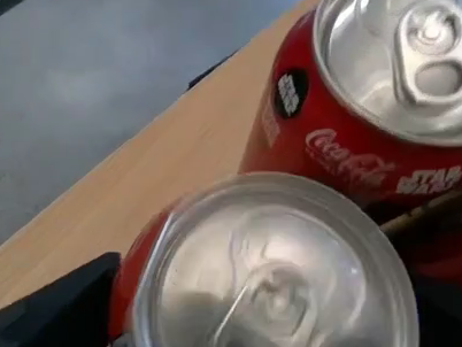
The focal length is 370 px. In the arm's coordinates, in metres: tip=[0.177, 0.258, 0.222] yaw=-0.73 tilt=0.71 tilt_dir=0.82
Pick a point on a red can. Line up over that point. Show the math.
Red can: pixel (270, 295)
Going straight down, the gripper lands at: (233, 267)
Error right in the picture ≈ 0.003 m
Error up in the picture ≈ -0.014 m
Picture right, in the arm's axes = (cos(yaw), sin(yaw)) = (cos(-0.73), sin(-0.73)) = (0.745, -0.667)
Picture up, in the arm's axes = (-sin(yaw), cos(yaw)) = (0.667, 0.745)
Move = error right · picture right + error up · picture up = 0.003 · (0.745, -0.667) + (-0.014) · (0.667, 0.745) = (-0.007, -0.012) m
Goal = tip + move = (0.177, 0.258) + (-0.007, -0.012) = (0.170, 0.246) m
Length of the move = √((-0.007)² + (-0.012)²) = 0.014 m
Already lined up (within 0.02 m)? 0.014 < 0.02, so yes
